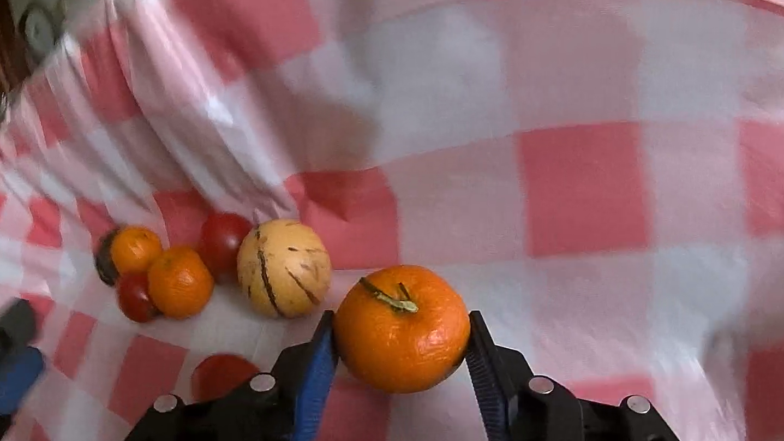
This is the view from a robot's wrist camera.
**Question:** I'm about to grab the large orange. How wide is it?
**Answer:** 4.3cm

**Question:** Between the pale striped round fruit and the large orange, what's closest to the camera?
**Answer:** the large orange

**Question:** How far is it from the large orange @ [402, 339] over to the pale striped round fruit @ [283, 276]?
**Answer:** 6.0cm

